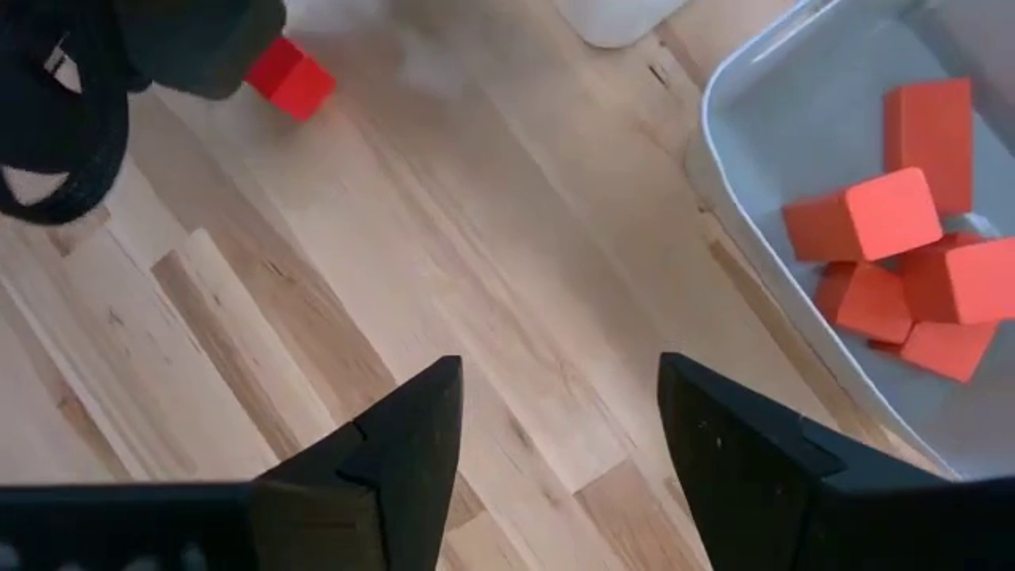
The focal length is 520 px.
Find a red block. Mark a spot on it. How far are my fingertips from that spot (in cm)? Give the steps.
Where the fingertips would meet: pixel (565, 375), depth ≈ 10.9 cm
Red block: pixel (873, 221), depth ≈ 19.6 cm
Forward = object depth − fingertip depth = 19.6 − 10.9 = 8.7 cm
Right of the fingertips ≈ 12.7 cm
Down from the fingertips ≈ -4.4 cm
Distance = √(forward² + right² + down²) = √(8.7² + 12.7² + (-4.4)²) = 16.0 cm
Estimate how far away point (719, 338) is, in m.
0.269
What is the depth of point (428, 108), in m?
0.282
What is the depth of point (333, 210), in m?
0.291
